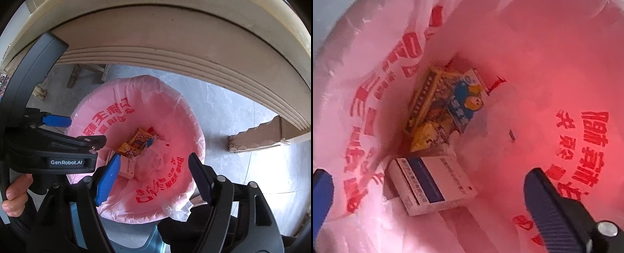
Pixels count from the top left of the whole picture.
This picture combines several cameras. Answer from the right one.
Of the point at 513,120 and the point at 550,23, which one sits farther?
the point at 513,120

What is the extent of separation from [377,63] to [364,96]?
28 millimetres

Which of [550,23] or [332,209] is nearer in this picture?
[332,209]

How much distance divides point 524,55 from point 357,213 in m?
0.209

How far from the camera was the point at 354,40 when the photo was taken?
0.403 feet

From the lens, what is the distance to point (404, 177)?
273 millimetres

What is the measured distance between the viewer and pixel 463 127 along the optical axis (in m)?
0.356

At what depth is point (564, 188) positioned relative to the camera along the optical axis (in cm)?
26.3

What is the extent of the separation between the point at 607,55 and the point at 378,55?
0.169 metres

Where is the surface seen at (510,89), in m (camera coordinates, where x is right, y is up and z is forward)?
(0.052, 0.045, 0.339)

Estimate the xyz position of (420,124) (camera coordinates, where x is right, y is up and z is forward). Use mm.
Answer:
(-57, 2, 332)

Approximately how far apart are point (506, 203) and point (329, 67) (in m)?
0.248

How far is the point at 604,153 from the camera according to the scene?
0.793 feet

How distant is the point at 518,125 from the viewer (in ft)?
1.146

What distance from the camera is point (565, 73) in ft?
0.805

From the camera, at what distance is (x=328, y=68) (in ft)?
0.390

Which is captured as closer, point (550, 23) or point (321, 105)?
point (321, 105)
